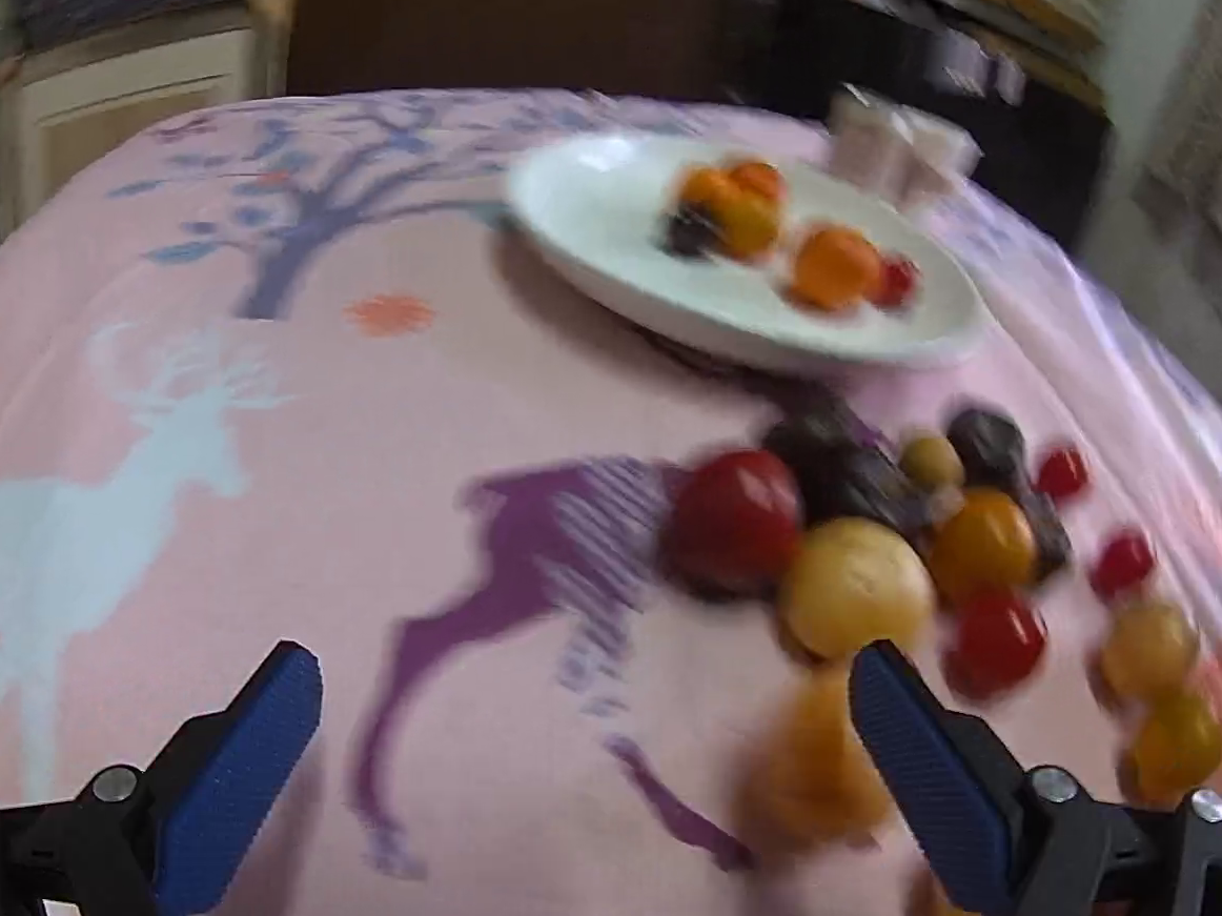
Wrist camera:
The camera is 5.8 in above the table.
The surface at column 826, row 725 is 1.2 in above the table.
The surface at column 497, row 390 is 0.0 in above the table.
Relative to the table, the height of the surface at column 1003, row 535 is 1.2 in.
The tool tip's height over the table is 1.2 in.
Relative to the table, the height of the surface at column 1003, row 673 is 0.6 in.
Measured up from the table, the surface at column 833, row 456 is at 1.1 in.
